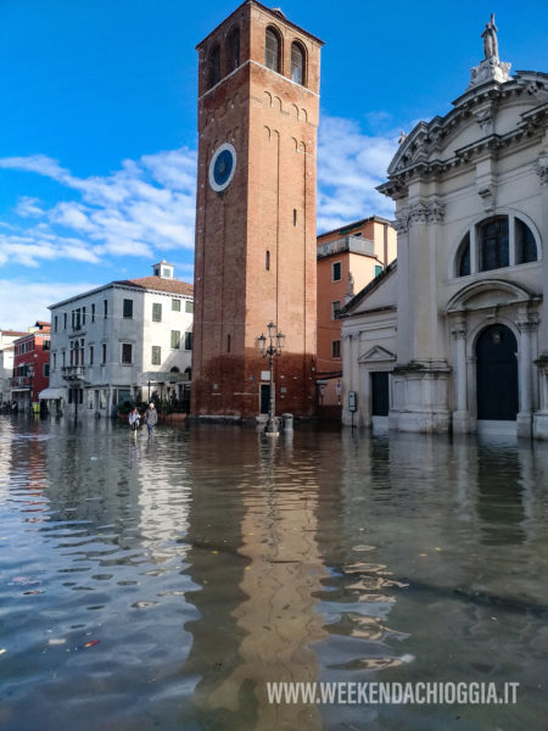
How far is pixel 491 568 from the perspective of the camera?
4621 mm

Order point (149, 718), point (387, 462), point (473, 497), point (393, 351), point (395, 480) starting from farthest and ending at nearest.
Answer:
point (393, 351) > point (387, 462) > point (395, 480) > point (473, 497) > point (149, 718)

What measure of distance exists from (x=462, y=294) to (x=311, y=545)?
1922 cm

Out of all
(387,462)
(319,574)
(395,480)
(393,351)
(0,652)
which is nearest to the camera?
(0,652)

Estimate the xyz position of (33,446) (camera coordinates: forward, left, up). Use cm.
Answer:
(1734, 767, -258)

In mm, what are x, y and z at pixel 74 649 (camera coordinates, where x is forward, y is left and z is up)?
(3119, 1142, -1630)

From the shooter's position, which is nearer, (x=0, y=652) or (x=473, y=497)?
(x=0, y=652)

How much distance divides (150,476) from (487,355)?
16.6m

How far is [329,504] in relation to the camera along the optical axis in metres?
7.34

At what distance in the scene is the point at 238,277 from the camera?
3509cm

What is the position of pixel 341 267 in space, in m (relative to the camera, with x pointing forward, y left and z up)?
(40.84, -5.07, 7.36)

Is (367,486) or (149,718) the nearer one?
(149,718)

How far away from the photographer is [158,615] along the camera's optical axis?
358 centimetres

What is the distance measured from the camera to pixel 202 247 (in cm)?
3853

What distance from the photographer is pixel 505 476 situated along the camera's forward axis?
32.8 feet

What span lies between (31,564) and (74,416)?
164ft

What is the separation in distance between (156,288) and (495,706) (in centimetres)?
4963

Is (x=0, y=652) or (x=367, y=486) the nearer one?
(x=0, y=652)

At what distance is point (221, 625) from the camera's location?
344 centimetres

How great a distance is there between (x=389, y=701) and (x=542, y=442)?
17062 millimetres

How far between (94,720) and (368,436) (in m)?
19.4

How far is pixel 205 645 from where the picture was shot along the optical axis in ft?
10.4

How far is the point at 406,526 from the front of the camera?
6105 millimetres
